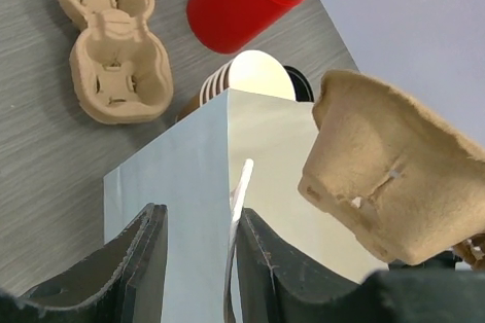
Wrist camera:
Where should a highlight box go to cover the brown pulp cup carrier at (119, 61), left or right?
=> left
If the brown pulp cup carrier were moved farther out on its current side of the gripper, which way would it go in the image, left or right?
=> left
